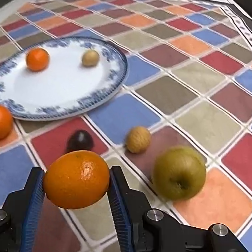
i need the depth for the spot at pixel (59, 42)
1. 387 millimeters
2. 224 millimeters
1
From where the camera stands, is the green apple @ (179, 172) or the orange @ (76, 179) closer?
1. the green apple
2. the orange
2
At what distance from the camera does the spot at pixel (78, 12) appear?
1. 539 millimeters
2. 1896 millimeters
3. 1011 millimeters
1
